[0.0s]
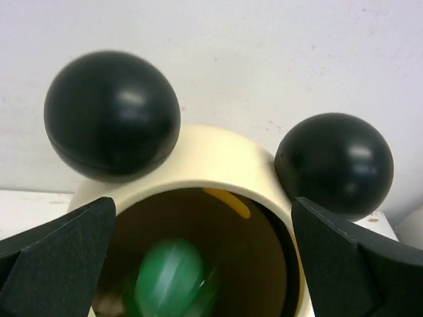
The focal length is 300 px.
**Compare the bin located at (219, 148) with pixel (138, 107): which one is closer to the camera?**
pixel (138, 107)

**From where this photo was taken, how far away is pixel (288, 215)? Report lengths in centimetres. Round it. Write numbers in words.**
eighteen centimetres

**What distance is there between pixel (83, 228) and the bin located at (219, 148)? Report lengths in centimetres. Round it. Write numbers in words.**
ten centimetres

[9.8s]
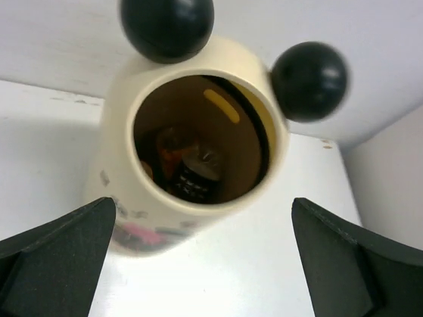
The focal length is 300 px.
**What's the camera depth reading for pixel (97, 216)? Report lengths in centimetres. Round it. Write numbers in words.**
thirteen centimetres

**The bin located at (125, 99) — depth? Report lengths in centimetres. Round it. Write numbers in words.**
twenty-six centimetres

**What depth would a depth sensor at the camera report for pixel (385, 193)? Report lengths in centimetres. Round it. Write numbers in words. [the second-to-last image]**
seventeen centimetres

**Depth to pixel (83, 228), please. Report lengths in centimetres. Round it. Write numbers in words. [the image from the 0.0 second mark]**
twelve centimetres

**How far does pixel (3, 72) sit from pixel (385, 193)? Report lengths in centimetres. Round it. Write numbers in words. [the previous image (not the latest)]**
forty centimetres

